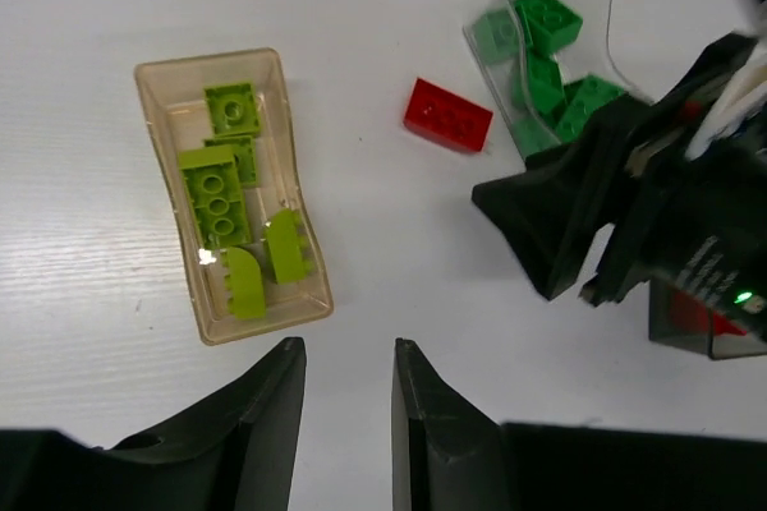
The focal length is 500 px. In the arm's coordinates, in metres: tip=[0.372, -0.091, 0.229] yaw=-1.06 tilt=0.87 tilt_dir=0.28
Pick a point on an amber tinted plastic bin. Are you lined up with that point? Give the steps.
Amber tinted plastic bin: at (171, 84)
Spot straight below the gripper: (272, 305)
Offset right in the image ~ -0.063 m
Offset up in the image ~ 0.133 m
Image right, in the arm's axes = (cos(yaw), sin(yaw)) = (cos(-1.06), sin(-1.06)) = (0.489, -0.872)
Image up, in the arm's axes = (-sin(yaw), cos(yaw)) = (0.872, 0.489)
Move = offset right * image right + offset up * image up = -0.063 * (0.489, -0.872) + 0.133 * (0.872, 0.489) = (0.085, 0.120) m
Target = tip + move = (0.372, -0.091) + (0.085, 0.120) = (0.457, 0.029) m
Length of the move = sqrt(0.085**2 + 0.120**2) = 0.147 m
Lined up (within 0.02 m)? 0.147 >= 0.02, so no
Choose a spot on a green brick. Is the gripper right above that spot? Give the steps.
Green brick: at (209, 167)
Spot straight below the gripper: (272, 305)
Offset right in the image ~ -0.041 m
Offset up in the image ~ 0.084 m
Image right, in the arm's axes = (cos(yaw), sin(yaw)) = (cos(-1.06), sin(-1.06)) = (0.489, -0.872)
Image up, in the arm's axes = (-sin(yaw), cos(yaw)) = (0.872, 0.489)
Move = offset right * image right + offset up * image up = -0.041 * (0.489, -0.872) + 0.084 * (0.872, 0.489) = (0.053, 0.077) m
Target = tip + move = (0.372, -0.091) + (0.053, 0.077) = (0.425, -0.014) m
Length of the move = sqrt(0.053**2 + 0.077**2) = 0.093 m
Lined up (within 0.02 m)? 0.093 >= 0.02, so no
